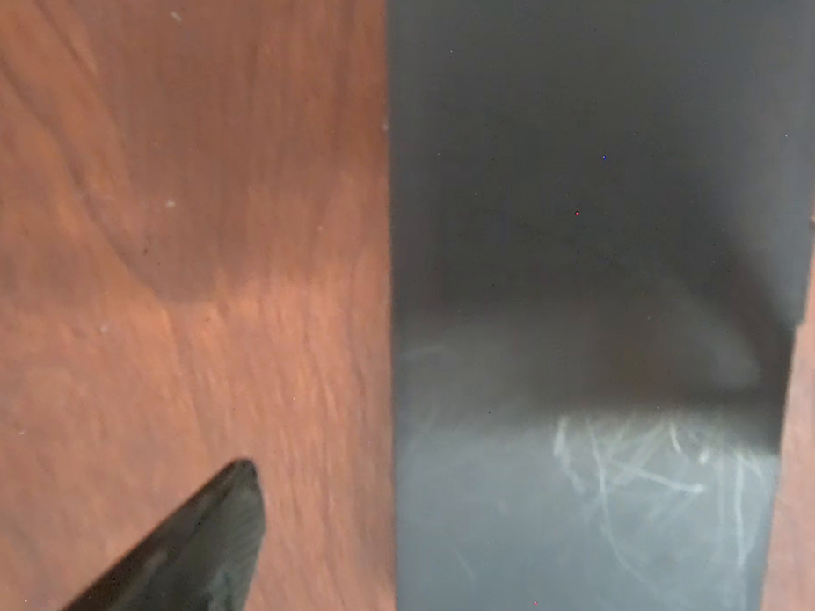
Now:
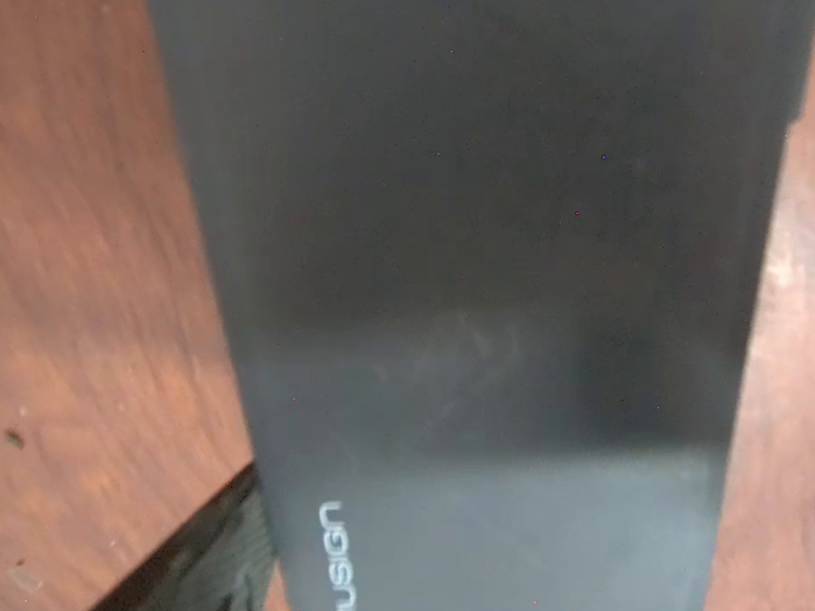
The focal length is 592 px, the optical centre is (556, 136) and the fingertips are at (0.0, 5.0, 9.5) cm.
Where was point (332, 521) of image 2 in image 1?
out of view
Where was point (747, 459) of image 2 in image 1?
[783, 602]
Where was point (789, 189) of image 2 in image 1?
[805, 363]
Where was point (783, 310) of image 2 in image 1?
[808, 464]
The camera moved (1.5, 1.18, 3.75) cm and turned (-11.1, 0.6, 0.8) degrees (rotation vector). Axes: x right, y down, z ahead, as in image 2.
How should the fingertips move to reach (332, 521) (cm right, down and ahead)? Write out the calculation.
Same point in image 1: out of view, so can't triangulate
Depth by eye ≈ 8.0 cm
Right of the camera ≈ -3.0 cm
Down from the camera ≈ 4.9 cm
From the fingertips = (right, down, depth) - fingertips = (-3.0, 4.9, 8.0) - (0.0, 5.0, 9.5) = (-3.0, -0.1, -1.5) cm
Would the fingertips close on that exact spot? maybe
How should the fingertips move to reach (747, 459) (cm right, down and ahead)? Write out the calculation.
Same point in image 1: (783, 602)
Lens distortion: small, but non-square pixels can throw off triangulation
Depth by eye ≈ 12.6 cm
Right of the camera ≈ 4.1 cm
Down from the camera ≈ 6.4 cm
From the fingertips = (right, down, depth) - fingertips = (4.1, 6.4, 12.6) - (0.0, 5.0, 9.5) = (4.1, 1.4, 3.1) cm
Would the fingertips close on that exact spot? no
